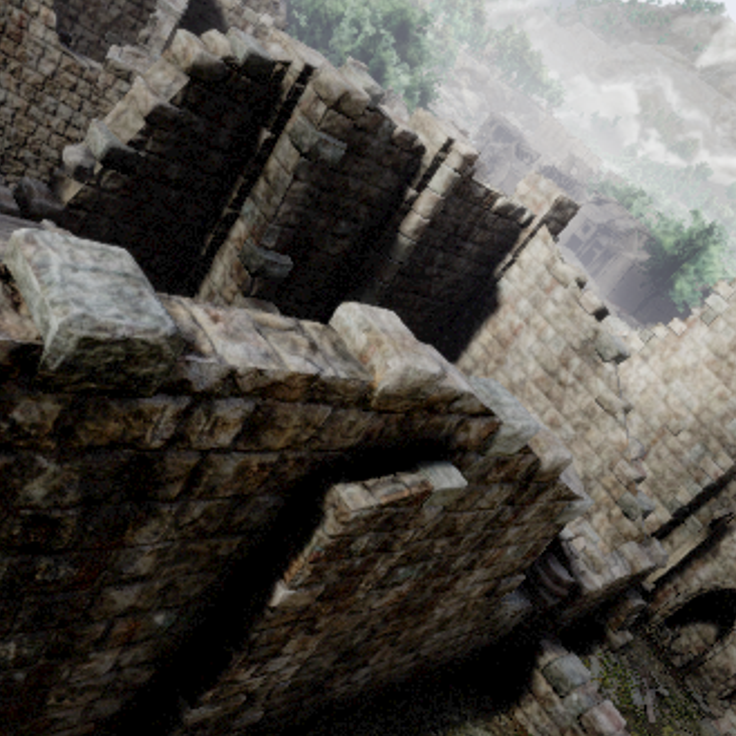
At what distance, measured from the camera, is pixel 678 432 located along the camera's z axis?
2240 centimetres

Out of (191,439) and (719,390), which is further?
(719,390)

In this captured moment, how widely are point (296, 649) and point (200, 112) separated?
10.3m

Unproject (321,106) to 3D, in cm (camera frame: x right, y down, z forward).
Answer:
(-83, -455, 1411)

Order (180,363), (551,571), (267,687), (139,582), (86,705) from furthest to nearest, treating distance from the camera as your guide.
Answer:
1. (551,571)
2. (267,687)
3. (86,705)
4. (139,582)
5. (180,363)

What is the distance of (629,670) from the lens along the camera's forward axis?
58.2ft

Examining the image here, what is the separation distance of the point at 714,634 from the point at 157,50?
2643 centimetres

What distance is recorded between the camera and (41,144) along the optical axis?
22180 millimetres

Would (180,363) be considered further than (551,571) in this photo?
No

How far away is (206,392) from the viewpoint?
14.0ft

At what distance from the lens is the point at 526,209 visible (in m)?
20.9

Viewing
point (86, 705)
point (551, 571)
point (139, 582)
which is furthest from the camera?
point (551, 571)

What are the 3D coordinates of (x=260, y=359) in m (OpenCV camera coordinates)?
(-0.65, -0.01, 4.46)

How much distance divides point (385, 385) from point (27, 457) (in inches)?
92.9

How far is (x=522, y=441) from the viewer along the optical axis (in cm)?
720

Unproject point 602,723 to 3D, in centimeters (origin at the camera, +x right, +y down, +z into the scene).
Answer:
(472, 714, 1320)

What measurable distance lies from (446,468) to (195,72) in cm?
977

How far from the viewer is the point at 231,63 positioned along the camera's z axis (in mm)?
13605

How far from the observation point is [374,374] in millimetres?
5138

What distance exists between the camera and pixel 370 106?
51.8 ft

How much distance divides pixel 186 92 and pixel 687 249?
79694mm

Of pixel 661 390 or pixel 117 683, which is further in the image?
pixel 661 390

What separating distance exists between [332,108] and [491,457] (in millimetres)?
8875
